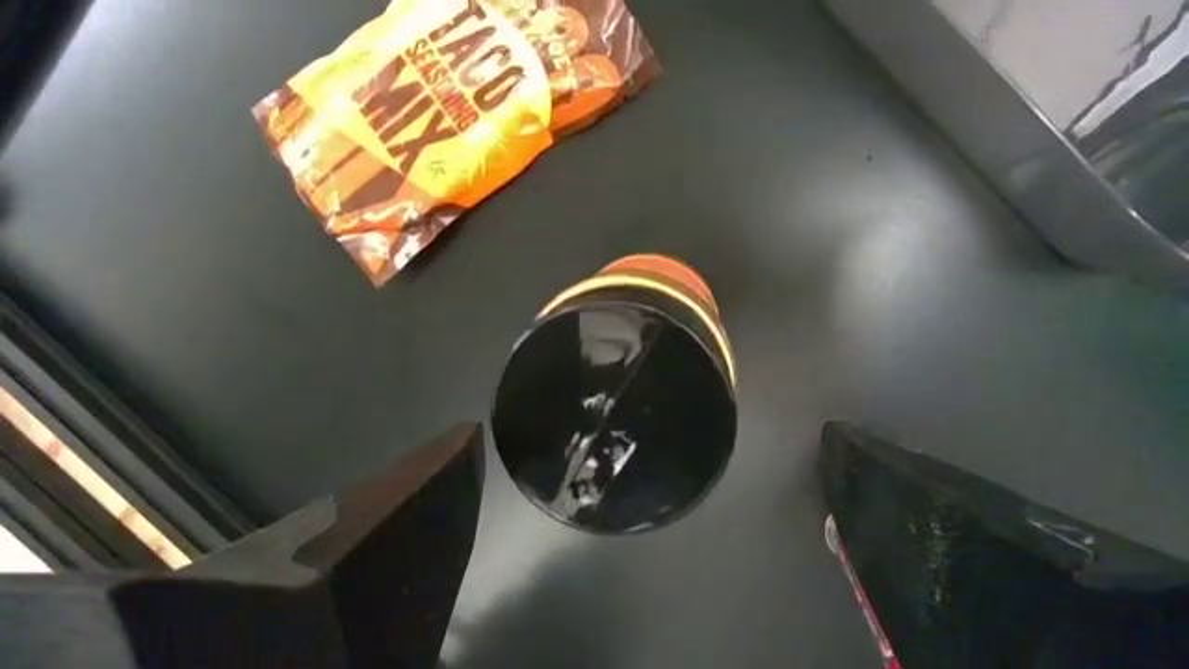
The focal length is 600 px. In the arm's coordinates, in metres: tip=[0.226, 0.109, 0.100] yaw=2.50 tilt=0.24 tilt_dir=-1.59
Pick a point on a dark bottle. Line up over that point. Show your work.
Dark bottle: at (617, 419)
Going straight down, the gripper lands at: (655, 444)
Offset right in the image ≈ -0.006 m
Offset up in the image ≈ 0.008 m
Image right, in the arm's axes = (cos(yaw), sin(yaw)) = (cos(2.50), sin(2.50)) = (-0.801, 0.598)
Image up, in the arm's axes = (-sin(yaw), cos(yaw)) = (-0.598, -0.801)
Move = offset right * image right + offset up * image up = -0.006 * (-0.801, 0.598) + 0.008 * (-0.598, -0.801) = (0.000, -0.010) m
Goal = tip + move = (0.226, 0.109) + (0.000, -0.010) = (0.226, 0.099) m
Length of the move = sqrt(0.000^2 + (-0.010)^2) = 0.010 m
Lined up before the move (within 0.02 m)? 0.010 < 0.02, so yes
